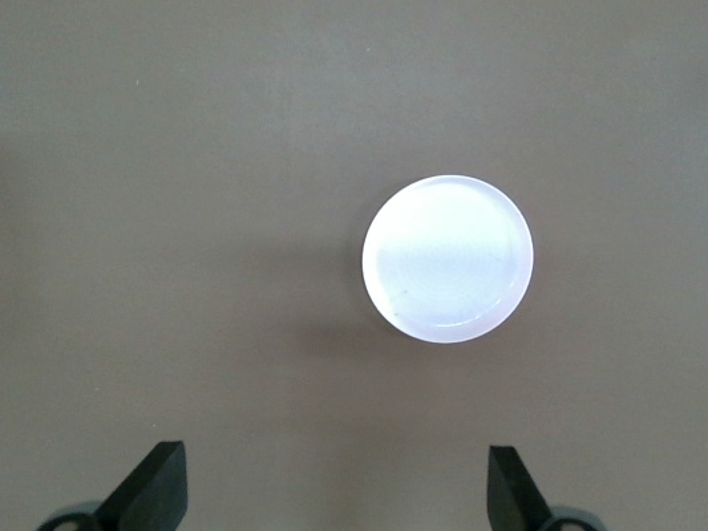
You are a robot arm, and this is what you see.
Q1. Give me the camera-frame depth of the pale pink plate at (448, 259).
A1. That's 0.561 meters.

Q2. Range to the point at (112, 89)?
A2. Maybe 0.542 meters.

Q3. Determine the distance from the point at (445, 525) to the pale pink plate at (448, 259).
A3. Somewhere around 0.341 meters.

